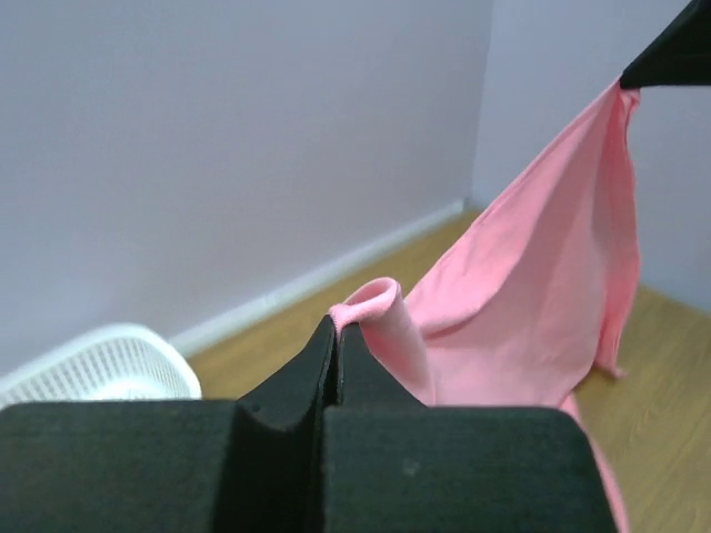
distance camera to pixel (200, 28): 52.4 cm
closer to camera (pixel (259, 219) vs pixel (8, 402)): pixel (8, 402)
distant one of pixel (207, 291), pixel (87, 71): pixel (207, 291)
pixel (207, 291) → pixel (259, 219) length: 14.6 cm
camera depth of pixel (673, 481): 49.2 cm
